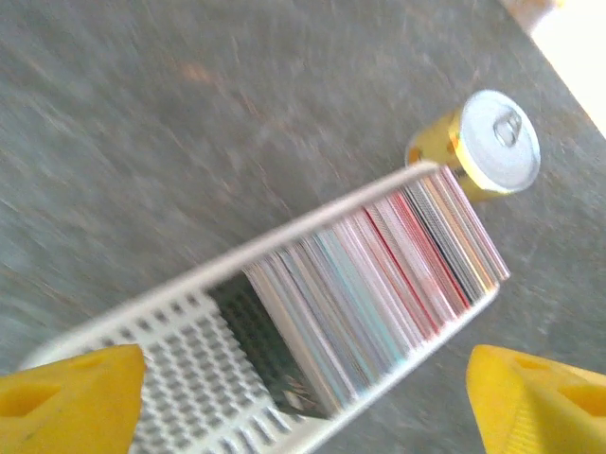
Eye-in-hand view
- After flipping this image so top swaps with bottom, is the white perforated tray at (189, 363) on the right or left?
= left
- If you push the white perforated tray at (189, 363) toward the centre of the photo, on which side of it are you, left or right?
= left
